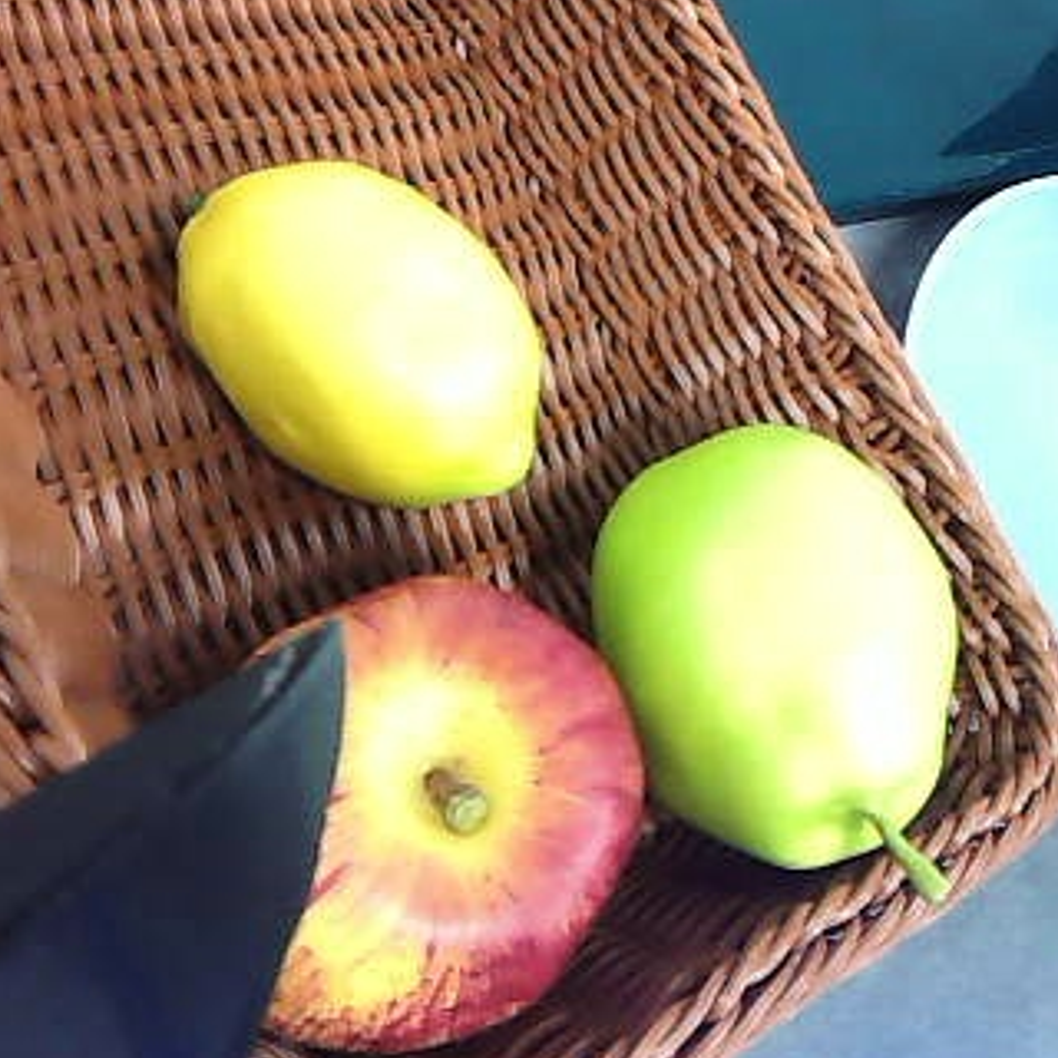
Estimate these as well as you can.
Prompt: what's the camera-frame offset from the red apple seen at [464, 798] to the green apple seen at [775, 629] (left/right, up/down, forward/back)?
(a) right 49 mm, up 22 mm, forward 27 mm (b) right 49 mm, down 22 mm, forward 27 mm (c) left 49 mm, down 22 mm, forward 27 mm (d) left 49 mm, up 22 mm, forward 27 mm
Response: (a) right 49 mm, up 22 mm, forward 27 mm

Prompt: Tell me if the lemon is up or down from the green apple seen at [775, 629] in this photo.
(a) down (b) up
Response: (b) up

Prompt: Looking at this image, is the lemon narrow enough for a gripper whose fingers open to 30 mm?
(a) Yes (b) No
Response: (b) No

Prompt: Seen in the photo, is the green apple seen at [775, 629] positioned left or right of the lemon?
(a) left (b) right
Response: (b) right

